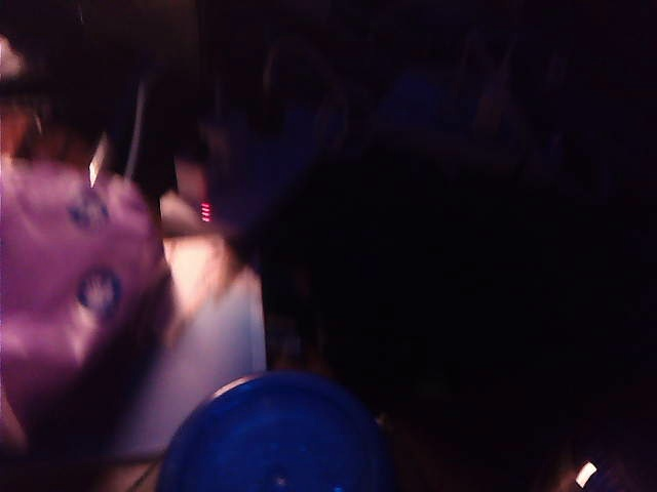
Which one is more in the foreground, the point at x=524, y=437 or the point at x=31, y=277?
point at x=31, y=277
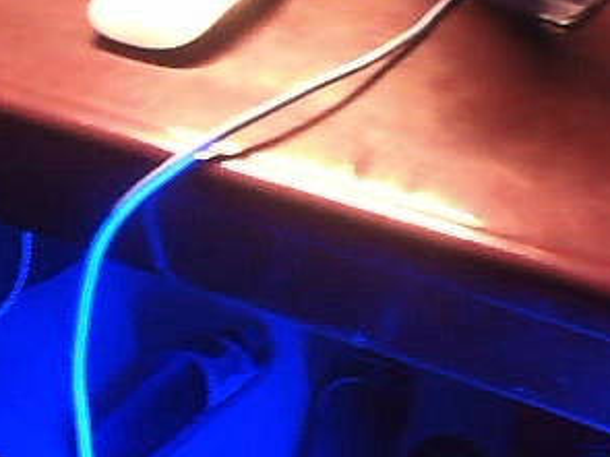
Which one is more in the foreground, the point at x=588, y=15 or the point at x=207, y=220?
point at x=207, y=220
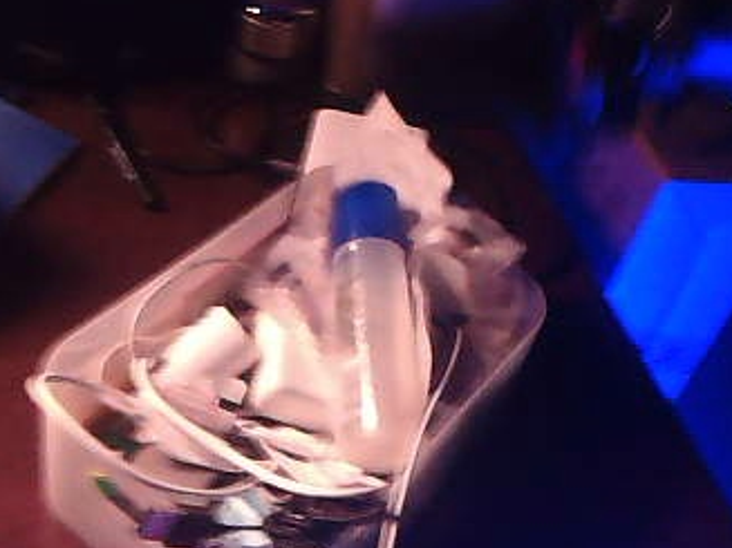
Which one is more in the foreground, the point at x=21, y=209 or the point at x=25, y=457?
point at x=25, y=457
